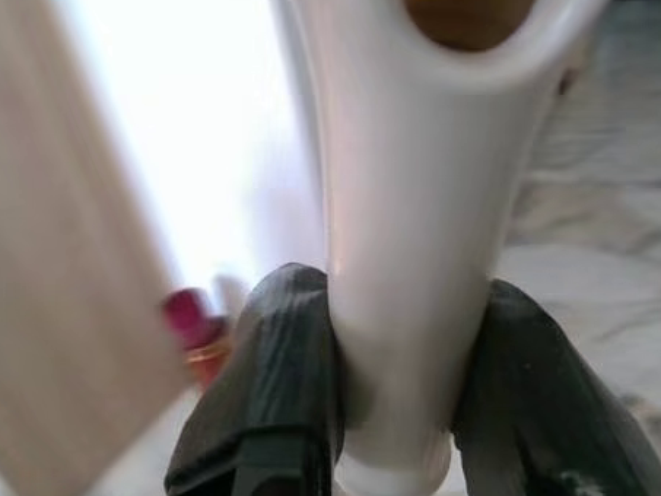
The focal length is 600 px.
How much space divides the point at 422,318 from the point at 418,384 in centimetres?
1.2

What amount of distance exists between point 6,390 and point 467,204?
107.3 centimetres

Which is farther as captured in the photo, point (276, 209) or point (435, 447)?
point (276, 209)

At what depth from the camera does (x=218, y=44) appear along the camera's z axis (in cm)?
83.8

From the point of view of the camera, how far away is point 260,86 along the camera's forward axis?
0.837 metres

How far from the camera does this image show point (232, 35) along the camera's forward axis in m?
0.818

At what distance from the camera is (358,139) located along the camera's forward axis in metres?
0.061

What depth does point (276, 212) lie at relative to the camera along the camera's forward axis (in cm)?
94.6

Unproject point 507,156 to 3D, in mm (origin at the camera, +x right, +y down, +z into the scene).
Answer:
(19, -10, 63)

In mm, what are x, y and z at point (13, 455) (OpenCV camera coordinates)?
(-515, 340, 984)

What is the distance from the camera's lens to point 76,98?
102.2cm

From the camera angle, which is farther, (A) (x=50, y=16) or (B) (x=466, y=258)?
(A) (x=50, y=16)

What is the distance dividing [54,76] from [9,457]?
62.2 cm

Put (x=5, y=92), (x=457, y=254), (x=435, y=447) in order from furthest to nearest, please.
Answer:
(x=5, y=92) → (x=435, y=447) → (x=457, y=254)

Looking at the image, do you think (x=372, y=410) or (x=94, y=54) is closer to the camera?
(x=372, y=410)

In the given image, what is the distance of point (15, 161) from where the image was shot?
3.110ft

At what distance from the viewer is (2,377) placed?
0.959 metres

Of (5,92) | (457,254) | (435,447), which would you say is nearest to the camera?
(457,254)

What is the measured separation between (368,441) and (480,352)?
2.2cm

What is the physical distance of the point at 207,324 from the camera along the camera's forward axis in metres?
1.057

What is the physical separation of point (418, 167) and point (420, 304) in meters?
0.019

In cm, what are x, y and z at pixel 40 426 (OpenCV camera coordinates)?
(-49.1, 30.3, 102.2)

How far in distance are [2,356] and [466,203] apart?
1054 mm
